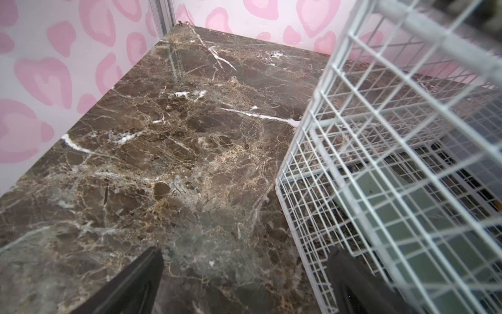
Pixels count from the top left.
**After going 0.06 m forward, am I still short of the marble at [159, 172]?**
yes

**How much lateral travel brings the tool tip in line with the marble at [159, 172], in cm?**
It's 8.8 cm to the left.

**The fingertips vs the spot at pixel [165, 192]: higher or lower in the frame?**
In the frame, the fingertips appear lower than the spot at pixel [165, 192].

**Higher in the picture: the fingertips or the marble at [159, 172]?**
The marble at [159, 172] is higher in the picture.

